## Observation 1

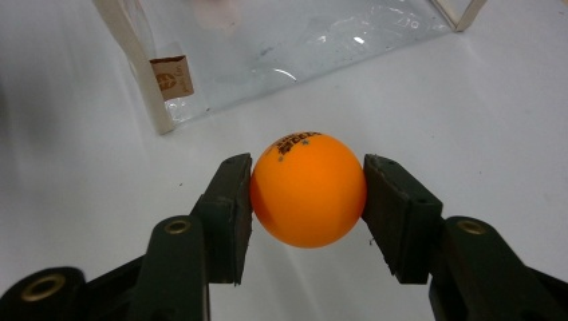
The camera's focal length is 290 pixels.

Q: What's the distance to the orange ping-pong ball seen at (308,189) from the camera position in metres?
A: The orange ping-pong ball seen at (308,189) sits about 0.072 meters away.
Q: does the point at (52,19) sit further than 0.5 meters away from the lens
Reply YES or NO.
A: NO
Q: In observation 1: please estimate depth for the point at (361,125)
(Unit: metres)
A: Roughly 0.196 meters.
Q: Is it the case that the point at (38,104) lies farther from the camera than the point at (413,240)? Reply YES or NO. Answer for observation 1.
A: YES
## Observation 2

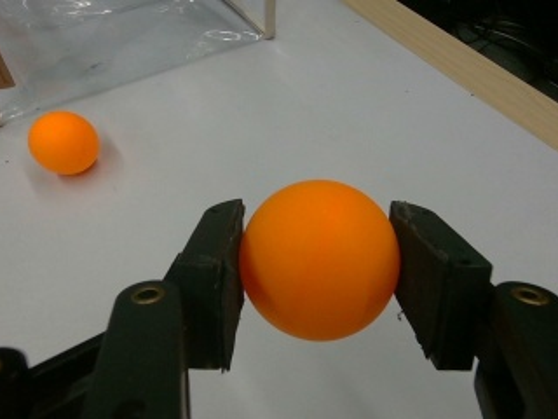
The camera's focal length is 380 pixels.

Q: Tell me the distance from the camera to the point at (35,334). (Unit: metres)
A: Roughly 0.195 meters.
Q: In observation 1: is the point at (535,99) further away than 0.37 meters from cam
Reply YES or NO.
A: NO
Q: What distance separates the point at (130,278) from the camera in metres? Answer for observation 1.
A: Depth: 0.066 meters.
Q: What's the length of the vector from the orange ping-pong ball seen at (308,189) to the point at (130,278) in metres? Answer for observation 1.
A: I get 0.046 meters.
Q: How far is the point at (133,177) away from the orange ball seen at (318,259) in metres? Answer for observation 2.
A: 0.208 meters
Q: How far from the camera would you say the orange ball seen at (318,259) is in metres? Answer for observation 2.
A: Somewhere near 0.081 meters.
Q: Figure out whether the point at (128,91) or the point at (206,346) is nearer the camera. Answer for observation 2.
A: Going with the point at (206,346).
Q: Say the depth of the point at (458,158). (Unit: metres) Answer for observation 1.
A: 0.190 meters.
